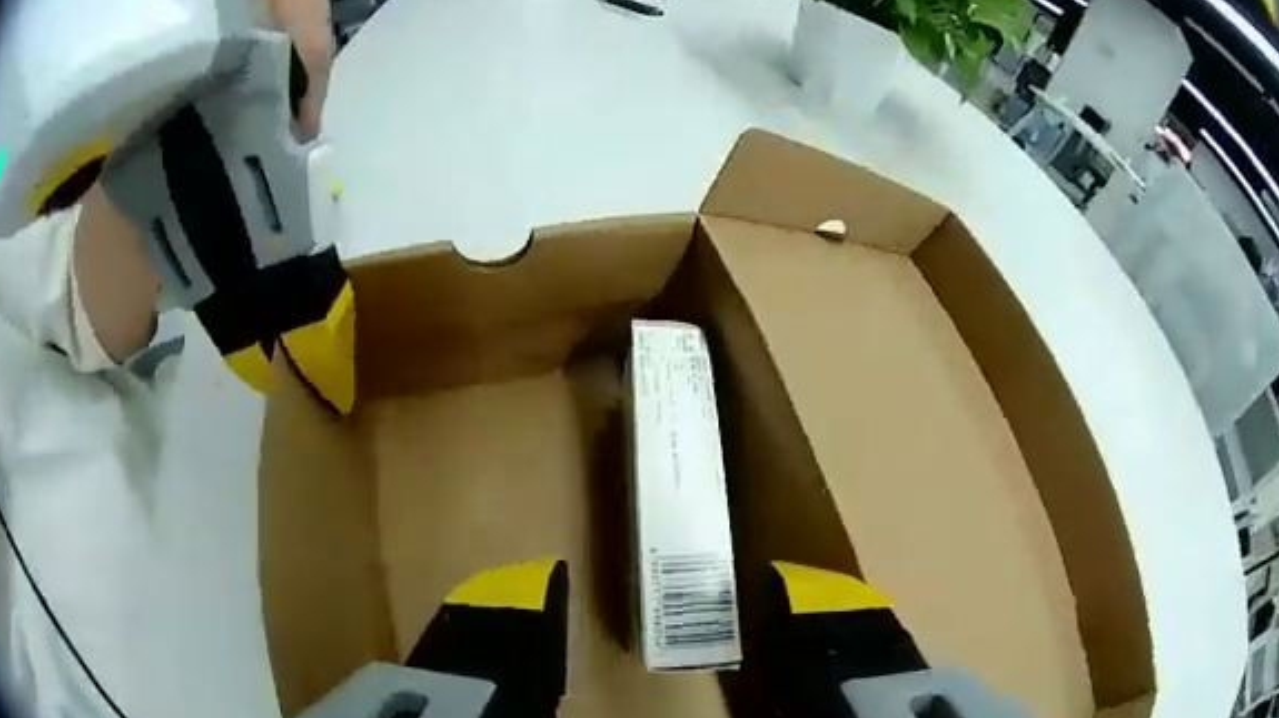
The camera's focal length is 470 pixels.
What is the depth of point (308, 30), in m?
0.073
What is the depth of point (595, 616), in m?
0.164
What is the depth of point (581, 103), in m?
0.387
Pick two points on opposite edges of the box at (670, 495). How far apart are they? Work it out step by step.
Actual span ~ 2.8 cm
Edges: (629, 499), (723, 491)
Apparent span = sqrt((723 - 629)**2 + (499 - 491)**2) = 94 px
